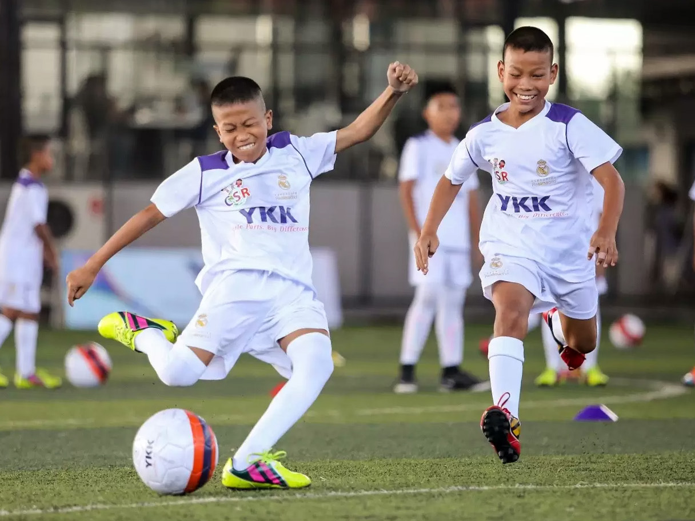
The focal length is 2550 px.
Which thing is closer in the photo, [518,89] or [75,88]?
[518,89]

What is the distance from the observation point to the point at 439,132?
19792 millimetres

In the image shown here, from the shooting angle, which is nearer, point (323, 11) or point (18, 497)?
point (18, 497)

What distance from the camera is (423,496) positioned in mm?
10099

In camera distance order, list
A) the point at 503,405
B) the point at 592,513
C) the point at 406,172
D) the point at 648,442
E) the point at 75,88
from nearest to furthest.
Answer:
the point at 592,513
the point at 503,405
the point at 648,442
the point at 406,172
the point at 75,88

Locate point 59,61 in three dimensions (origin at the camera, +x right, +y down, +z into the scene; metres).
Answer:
(-4.35, -3.00, 38.48)

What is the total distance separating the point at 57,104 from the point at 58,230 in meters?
3.15

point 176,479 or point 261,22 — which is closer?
point 176,479

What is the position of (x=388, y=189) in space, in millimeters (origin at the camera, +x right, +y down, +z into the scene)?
(637, -1100, 39715)

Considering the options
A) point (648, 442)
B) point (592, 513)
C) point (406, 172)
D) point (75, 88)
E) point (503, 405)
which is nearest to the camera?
point (592, 513)

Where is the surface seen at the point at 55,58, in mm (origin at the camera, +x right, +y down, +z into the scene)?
(-4400, -3047, 38476)

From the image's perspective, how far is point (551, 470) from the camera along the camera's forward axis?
11563 millimetres

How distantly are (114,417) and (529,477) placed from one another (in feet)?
19.7

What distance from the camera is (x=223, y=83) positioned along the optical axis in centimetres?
1100

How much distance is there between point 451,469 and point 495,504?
6.44 ft

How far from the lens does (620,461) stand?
12138 millimetres

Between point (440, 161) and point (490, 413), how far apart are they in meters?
9.23

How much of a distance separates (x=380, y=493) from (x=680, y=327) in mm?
25417

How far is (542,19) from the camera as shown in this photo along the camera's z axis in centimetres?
4357

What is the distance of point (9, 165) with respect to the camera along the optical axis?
3823cm

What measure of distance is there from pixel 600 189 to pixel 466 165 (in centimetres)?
149

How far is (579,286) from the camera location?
12171mm

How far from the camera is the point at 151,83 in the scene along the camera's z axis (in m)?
39.2
